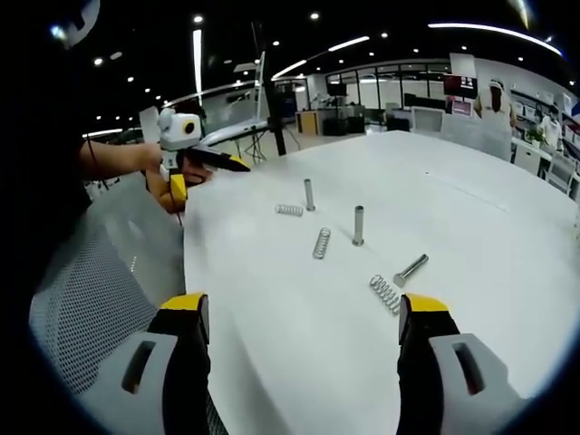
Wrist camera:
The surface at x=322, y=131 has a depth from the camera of 5.0 metres.
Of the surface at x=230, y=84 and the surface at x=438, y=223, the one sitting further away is the surface at x=230, y=84.
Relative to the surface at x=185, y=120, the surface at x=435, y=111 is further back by 1.3 metres.
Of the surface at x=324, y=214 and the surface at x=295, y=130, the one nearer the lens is the surface at x=324, y=214.
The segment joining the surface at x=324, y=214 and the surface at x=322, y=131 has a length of 5.2 metres.
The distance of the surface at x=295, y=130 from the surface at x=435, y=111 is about 4.5 metres.
